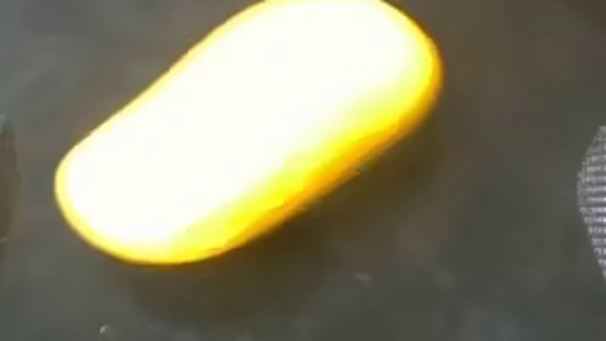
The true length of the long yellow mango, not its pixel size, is 117 millimeters.
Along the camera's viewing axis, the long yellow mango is 226 millimeters out.
